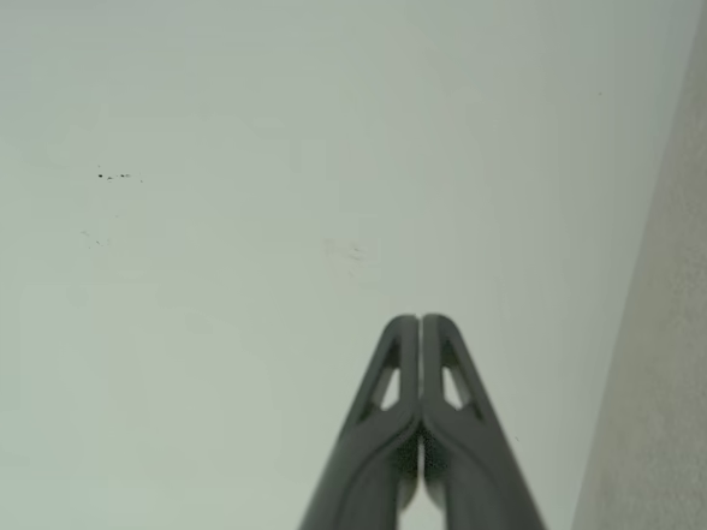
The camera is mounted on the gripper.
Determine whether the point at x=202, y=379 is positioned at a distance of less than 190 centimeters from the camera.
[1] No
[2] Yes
2
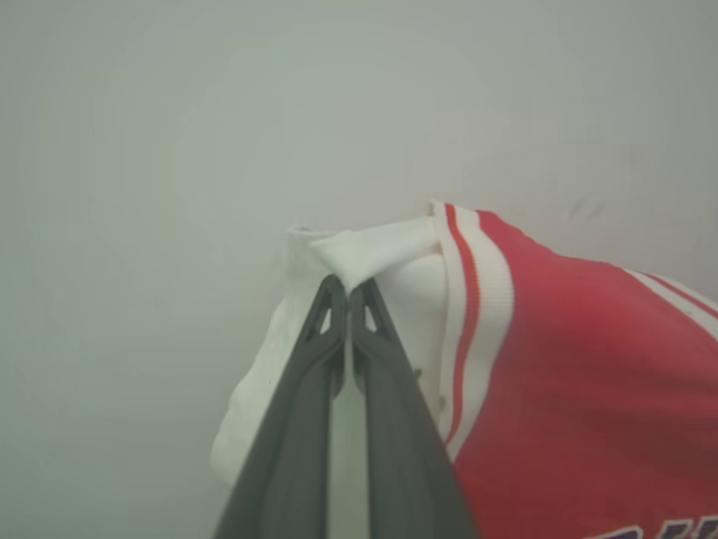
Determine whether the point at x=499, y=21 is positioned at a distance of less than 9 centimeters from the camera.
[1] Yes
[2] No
2
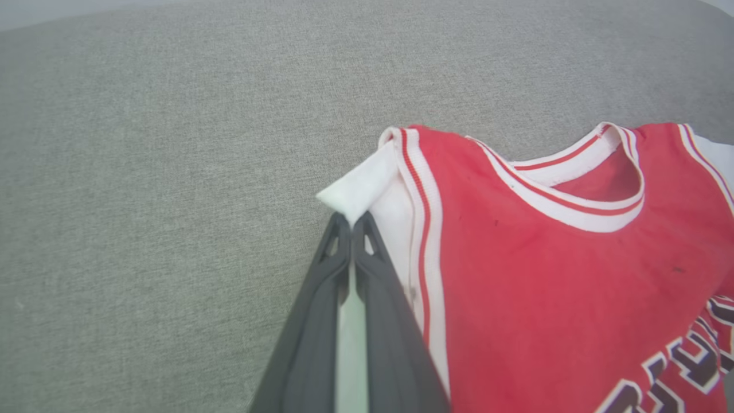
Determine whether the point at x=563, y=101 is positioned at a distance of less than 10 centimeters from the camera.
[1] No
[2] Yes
1
